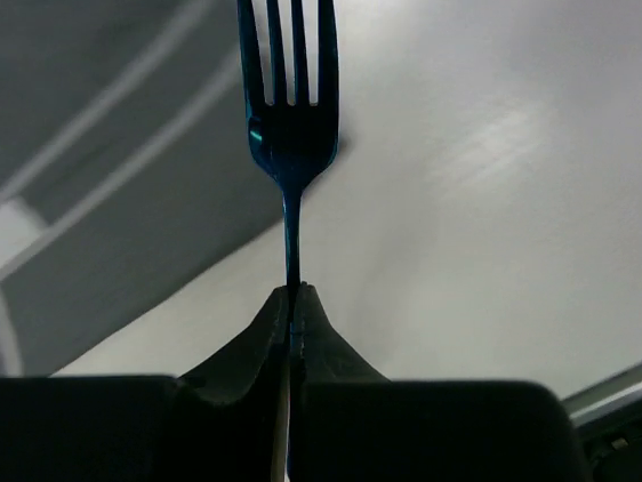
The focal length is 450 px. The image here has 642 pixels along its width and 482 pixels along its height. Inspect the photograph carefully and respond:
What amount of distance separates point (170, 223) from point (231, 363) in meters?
0.16

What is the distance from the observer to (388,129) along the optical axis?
209mm

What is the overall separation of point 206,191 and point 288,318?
0.12m

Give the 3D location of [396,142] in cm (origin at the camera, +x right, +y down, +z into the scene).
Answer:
(3.5, -4.6, 21.1)

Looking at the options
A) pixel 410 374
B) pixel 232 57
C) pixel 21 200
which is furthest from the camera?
pixel 410 374

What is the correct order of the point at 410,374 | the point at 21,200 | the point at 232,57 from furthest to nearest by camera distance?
the point at 410,374 → the point at 21,200 → the point at 232,57

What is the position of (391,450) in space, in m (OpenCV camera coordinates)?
(0.005, 0.014, 0.031)

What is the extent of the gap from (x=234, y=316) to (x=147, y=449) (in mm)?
222

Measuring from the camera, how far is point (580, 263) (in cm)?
23.0

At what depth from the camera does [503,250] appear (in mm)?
229

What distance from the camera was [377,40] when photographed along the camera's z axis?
19.6 centimetres

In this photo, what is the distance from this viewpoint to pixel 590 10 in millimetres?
190

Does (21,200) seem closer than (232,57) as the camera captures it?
No

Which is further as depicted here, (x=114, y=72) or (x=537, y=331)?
(x=537, y=331)

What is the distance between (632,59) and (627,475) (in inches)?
7.91

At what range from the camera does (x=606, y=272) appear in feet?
0.76

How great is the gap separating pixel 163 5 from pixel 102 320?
0.17 metres

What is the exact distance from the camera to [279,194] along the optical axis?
221 mm

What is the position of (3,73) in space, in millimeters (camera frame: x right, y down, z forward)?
(-146, -77, 203)

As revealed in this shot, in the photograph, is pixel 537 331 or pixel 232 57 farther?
pixel 537 331

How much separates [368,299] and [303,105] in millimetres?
134

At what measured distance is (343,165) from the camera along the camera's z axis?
0.22 m

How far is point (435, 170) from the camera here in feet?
0.71
